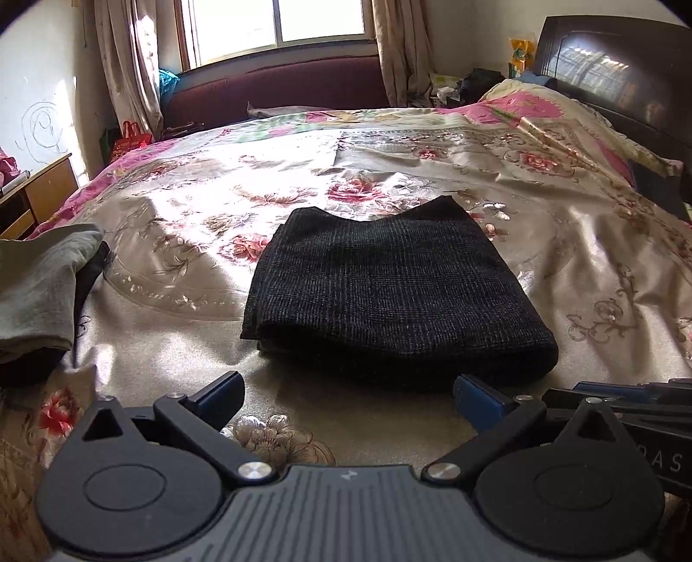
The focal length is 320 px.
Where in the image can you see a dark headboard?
(627, 73)

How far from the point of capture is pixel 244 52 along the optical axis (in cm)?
173.9

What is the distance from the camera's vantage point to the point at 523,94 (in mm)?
791

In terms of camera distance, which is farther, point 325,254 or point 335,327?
point 325,254

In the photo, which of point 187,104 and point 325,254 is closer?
point 325,254

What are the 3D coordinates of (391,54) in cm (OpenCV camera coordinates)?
(27.3, -162.4, 164.4)

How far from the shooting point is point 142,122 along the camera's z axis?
5.369 feet

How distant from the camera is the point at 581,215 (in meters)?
0.394

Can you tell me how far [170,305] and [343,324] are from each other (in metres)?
0.192

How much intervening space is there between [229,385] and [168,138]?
220.1 centimetres

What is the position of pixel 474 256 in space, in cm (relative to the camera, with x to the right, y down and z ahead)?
(10.8, -4.0, 26.5)

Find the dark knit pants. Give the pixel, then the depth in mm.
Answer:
[389,294], 231 mm

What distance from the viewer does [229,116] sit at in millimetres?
1813

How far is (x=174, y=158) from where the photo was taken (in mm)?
783

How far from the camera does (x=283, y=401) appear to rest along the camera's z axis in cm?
18.9

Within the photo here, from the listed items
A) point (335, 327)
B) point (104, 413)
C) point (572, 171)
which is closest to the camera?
point (104, 413)

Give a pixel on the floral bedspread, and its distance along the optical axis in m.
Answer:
(181, 216), 0.429 m

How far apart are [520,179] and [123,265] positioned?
67.7 centimetres

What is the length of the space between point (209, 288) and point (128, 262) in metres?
0.161

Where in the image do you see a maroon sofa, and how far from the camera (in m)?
(281,91), 1.779 m

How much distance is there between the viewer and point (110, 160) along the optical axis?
1712 mm
